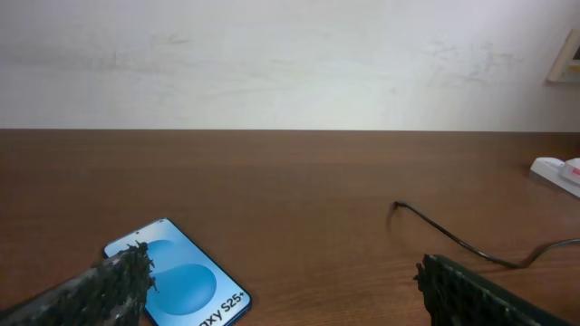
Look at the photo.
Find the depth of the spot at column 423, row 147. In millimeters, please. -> 651 mm
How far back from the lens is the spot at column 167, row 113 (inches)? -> 22.9 in
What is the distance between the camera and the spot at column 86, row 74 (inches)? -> 20.4 in
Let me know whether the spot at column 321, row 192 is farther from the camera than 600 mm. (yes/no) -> no
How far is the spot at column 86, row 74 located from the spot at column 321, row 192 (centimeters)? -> 46.2 cm
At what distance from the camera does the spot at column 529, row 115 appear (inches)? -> 31.2 in
